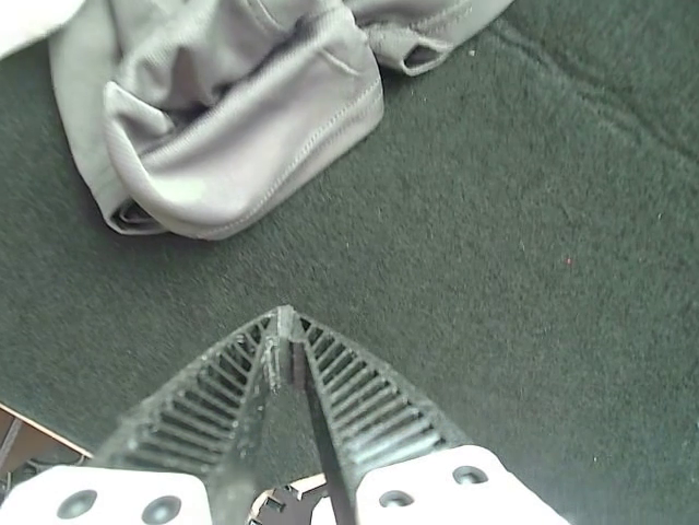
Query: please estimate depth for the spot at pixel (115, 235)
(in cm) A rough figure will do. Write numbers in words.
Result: Twenty-four centimetres.
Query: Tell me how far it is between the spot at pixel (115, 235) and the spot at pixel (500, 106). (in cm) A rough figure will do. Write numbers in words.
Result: Nineteen centimetres.
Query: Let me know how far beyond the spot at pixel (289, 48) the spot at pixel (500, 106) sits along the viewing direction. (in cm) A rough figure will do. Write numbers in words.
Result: Four centimetres.
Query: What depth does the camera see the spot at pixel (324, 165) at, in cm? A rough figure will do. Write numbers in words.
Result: Twenty-three centimetres.
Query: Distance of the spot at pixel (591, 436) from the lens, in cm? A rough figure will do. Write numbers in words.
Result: Twenty-five centimetres.
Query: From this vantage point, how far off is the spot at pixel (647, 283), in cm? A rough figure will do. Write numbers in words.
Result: Twenty-three centimetres.
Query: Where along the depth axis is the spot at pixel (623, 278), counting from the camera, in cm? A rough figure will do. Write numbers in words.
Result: Twenty-three centimetres.
